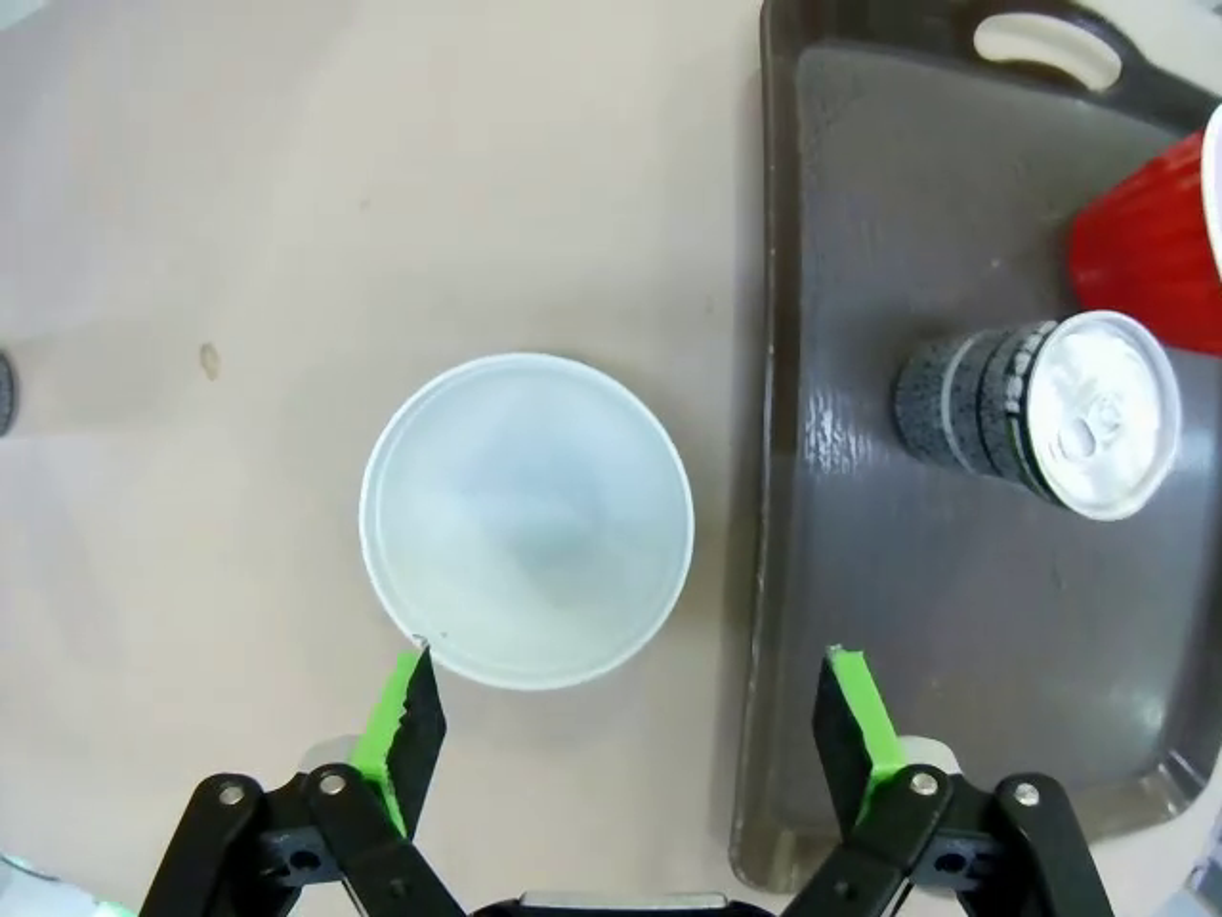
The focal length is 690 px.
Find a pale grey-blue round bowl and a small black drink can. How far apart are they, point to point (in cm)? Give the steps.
Pale grey-blue round bowl: pixel (526, 522), depth ~ 27.0 cm
Small black drink can: pixel (1032, 409), depth ~ 14.7 cm
Gap across the image ~ 14.1 cm
Depth gap = 27.0 - 14.7 = 12.3 cm
Total distance = sqrt(gap across the image**2 + depth gap**2) = sqrt(14.1**2 + 12.3**2) = 18.7 cm
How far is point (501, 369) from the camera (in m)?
0.228
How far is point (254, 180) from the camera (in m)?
0.255
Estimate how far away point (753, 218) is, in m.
0.254
